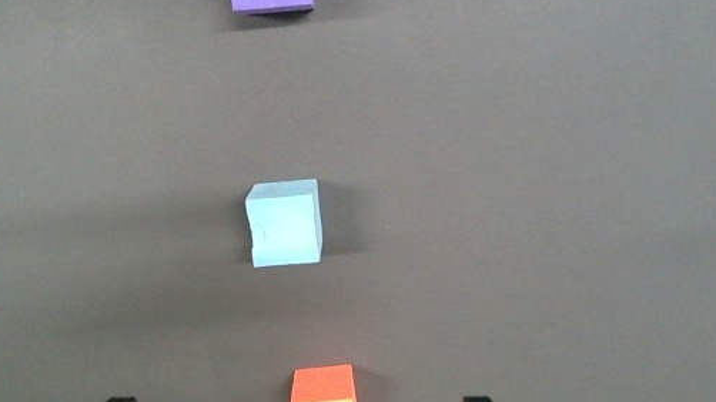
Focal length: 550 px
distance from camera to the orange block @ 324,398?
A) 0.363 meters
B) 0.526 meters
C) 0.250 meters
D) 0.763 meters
B)
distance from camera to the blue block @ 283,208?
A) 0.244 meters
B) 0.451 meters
B)
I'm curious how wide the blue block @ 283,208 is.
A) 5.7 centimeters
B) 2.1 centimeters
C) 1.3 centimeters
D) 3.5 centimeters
A)
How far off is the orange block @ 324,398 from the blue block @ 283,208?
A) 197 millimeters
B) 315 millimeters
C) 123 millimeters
A)
